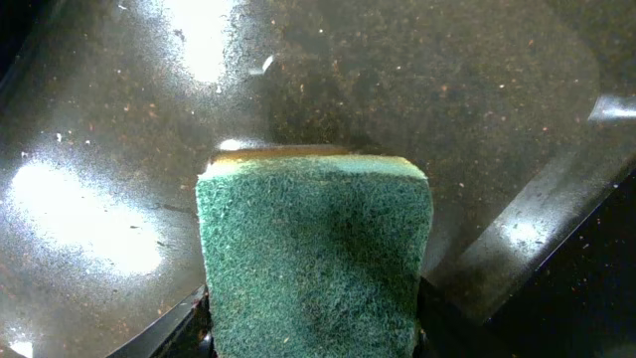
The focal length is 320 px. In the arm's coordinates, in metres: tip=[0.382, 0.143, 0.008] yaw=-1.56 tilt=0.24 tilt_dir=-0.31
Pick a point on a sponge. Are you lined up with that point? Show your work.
Sponge: pixel (313, 248)
Spot straight below the gripper: (315, 293)
Offset right in the image ≈ -0.001 m
Offset up in the image ≈ 0.022 m
Image right, in the arm's axes = (cos(yaw), sin(yaw)) = (cos(-1.56), sin(-1.56)) = (0.011, -1.000)
Image up, in the arm's axes = (-sin(yaw), cos(yaw)) = (1.000, 0.011)
Move = offset right * image right + offset up * image up = -0.001 * (0.011, -1.000) + 0.022 * (1.000, 0.011) = (0.022, 0.001) m
Target = tip + move = (0.382, 0.143) + (0.022, 0.001) = (0.404, 0.144) m
Distance to move = sqrt(0.022^2 + 0.001^2) = 0.022 m
Lined up (within 0.02 m)? 0.022 >= 0.02, so no
